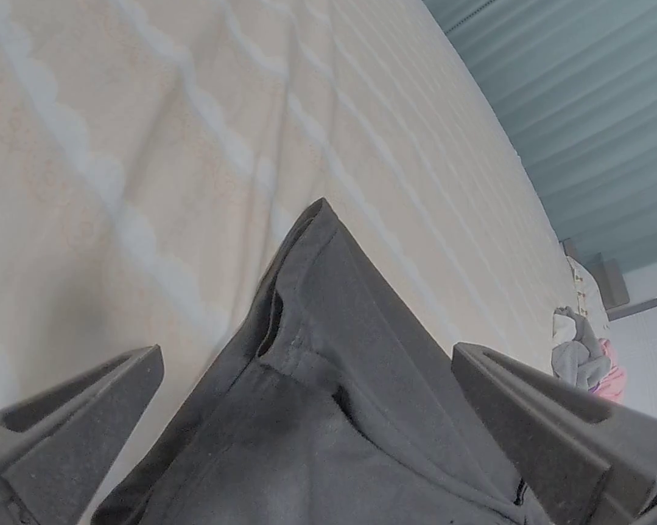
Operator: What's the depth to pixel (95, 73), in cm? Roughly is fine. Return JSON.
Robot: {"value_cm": 11}
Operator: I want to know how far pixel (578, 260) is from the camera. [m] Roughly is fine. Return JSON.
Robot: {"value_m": 1.65}
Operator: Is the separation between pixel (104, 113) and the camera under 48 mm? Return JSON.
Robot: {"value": false}
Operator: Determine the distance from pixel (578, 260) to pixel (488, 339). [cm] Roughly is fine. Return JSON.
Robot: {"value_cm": 185}
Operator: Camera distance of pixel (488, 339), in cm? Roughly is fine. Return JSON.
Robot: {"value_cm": 36}
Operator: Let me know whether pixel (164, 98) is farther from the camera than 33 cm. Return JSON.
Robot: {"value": false}
